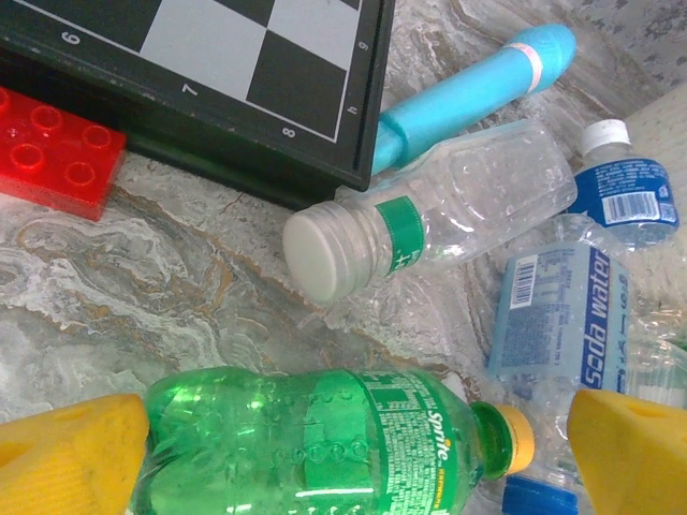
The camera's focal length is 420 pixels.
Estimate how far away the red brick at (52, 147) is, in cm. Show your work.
Actual size ≈ 3.5 cm
Edges: (31, 201), (66, 112)
Apparent size = √((66 - 31)² + (201 - 112)²) = 96 px
Depth = focal length · actual size / apparent size = 420 · 3.5 / 96 = 15.3 cm
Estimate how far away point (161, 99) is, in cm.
14.8
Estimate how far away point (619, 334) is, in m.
0.22
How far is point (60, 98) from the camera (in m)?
0.15
